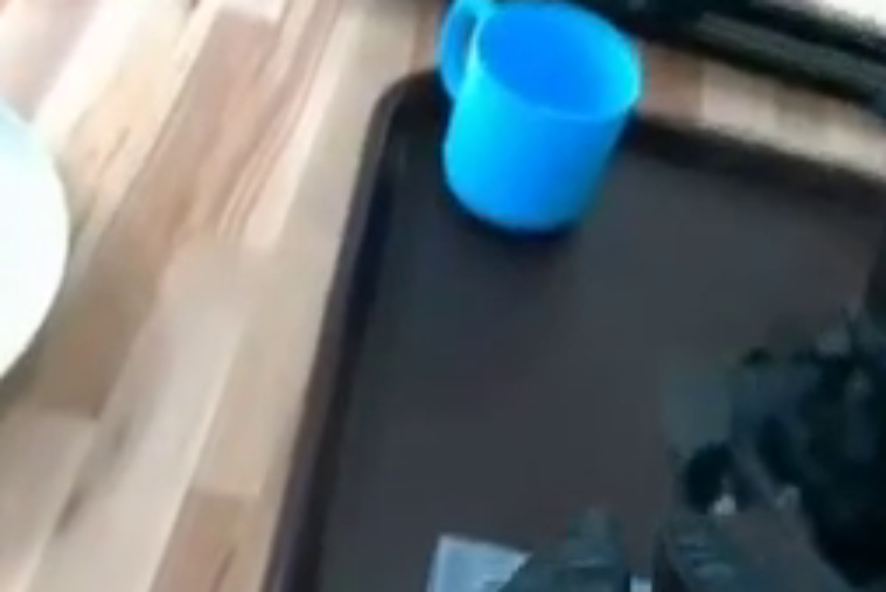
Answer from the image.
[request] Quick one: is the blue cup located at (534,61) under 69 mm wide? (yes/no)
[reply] No.
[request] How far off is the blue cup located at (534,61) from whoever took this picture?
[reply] 59.8 cm.
